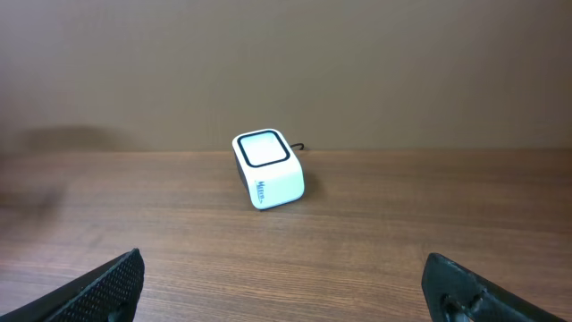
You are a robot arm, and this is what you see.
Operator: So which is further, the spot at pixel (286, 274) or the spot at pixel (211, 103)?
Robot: The spot at pixel (211, 103)
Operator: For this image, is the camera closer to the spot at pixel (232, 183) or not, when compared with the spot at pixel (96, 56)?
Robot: Yes
